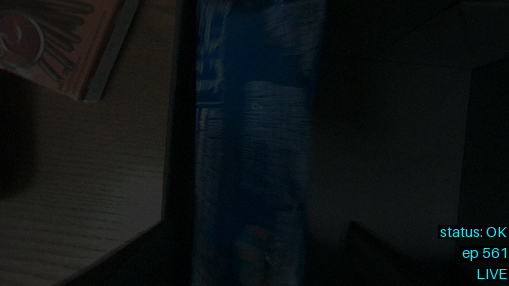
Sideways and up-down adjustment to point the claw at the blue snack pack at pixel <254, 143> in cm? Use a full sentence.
For a straight-on approach to the blue snack pack at pixel <254, 143>, shift the end effector 0.0 centimetres to the right and 3.8 centimetres up.

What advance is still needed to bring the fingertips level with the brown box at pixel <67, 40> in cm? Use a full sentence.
The remaining forward travel before the fingers are even with the brown box at pixel <67, 40> is 8.9 centimetres.

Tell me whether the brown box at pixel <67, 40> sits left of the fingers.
yes

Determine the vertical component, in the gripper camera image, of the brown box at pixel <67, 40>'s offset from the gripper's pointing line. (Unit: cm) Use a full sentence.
In the eye-in-hand camera, the up/down gap between the gripper's aim and the brown box at pixel <67, 40> is 6.1 centimetres up.

